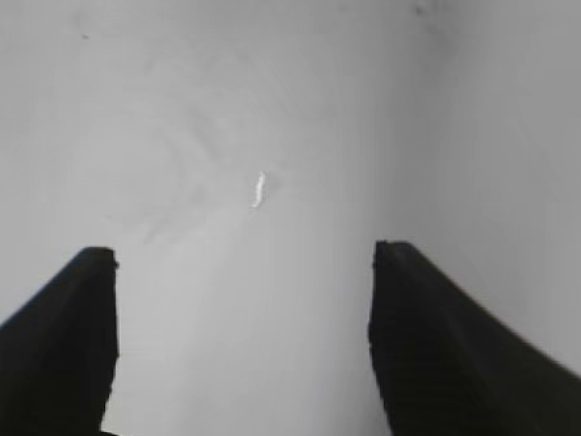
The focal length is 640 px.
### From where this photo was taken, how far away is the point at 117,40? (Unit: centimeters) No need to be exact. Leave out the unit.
29

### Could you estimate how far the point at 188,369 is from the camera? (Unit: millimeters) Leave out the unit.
348

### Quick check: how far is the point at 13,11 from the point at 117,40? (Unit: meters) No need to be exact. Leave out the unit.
0.05

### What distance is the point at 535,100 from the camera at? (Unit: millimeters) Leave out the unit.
305

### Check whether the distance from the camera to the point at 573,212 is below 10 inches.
nope

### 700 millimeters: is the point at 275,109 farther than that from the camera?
nope

